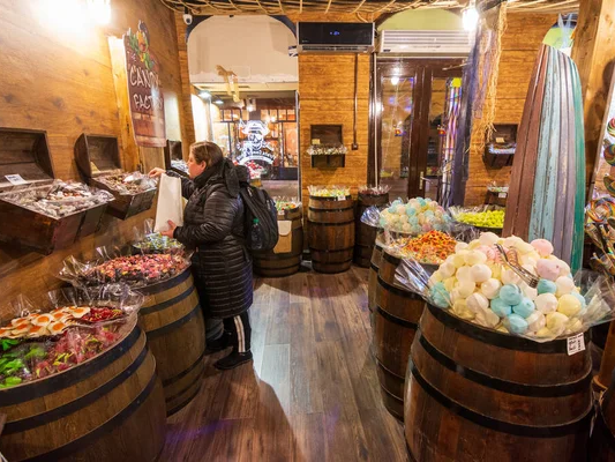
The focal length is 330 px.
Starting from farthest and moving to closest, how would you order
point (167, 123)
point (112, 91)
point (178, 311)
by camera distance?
point (167, 123) → point (112, 91) → point (178, 311)

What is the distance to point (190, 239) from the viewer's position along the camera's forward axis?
7.22ft

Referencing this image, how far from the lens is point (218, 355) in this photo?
2.69 metres

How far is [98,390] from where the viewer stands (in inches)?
47.6

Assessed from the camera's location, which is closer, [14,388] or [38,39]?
[14,388]

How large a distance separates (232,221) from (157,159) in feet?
4.32

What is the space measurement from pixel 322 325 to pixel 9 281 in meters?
2.23

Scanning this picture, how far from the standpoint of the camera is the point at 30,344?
1351 millimetres

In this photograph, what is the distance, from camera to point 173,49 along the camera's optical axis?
3.89 metres

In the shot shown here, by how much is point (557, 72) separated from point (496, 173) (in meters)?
3.25

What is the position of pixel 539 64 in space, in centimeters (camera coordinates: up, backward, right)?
(78, -149, 108)

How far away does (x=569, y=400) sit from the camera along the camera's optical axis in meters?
0.97

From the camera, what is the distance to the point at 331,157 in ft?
14.9

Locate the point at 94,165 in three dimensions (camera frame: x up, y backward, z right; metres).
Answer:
(0.42, -2.17, -1.36)

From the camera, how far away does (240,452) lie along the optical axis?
1.82 m

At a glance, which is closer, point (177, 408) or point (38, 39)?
point (38, 39)

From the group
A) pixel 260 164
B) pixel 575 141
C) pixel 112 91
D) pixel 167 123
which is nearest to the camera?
pixel 575 141

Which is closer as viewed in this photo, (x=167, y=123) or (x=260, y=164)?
(x=167, y=123)

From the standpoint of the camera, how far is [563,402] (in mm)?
966

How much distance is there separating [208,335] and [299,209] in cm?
202

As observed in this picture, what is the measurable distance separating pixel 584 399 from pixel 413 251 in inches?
42.9

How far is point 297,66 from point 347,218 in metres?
2.08

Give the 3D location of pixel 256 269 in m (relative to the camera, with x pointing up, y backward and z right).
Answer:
(-0.50, -4.27, -0.65)
